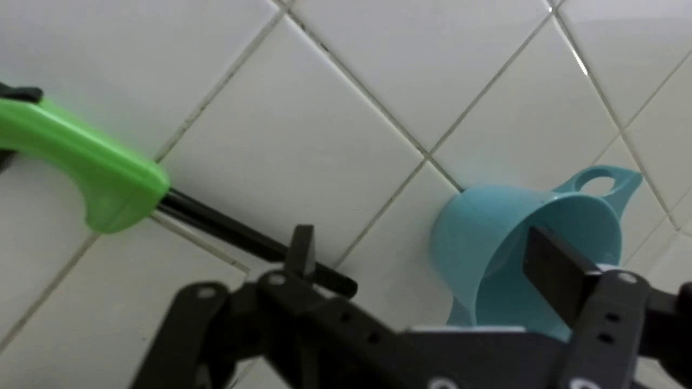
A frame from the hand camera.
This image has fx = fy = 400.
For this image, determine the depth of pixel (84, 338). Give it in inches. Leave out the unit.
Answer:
7.7
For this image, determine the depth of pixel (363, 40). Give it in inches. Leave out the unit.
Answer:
7.7
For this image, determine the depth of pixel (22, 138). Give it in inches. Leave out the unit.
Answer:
5.5
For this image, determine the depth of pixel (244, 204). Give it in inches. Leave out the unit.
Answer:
8.0
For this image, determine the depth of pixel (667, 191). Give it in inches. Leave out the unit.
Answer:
12.7
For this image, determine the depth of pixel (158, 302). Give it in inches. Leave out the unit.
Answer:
8.0
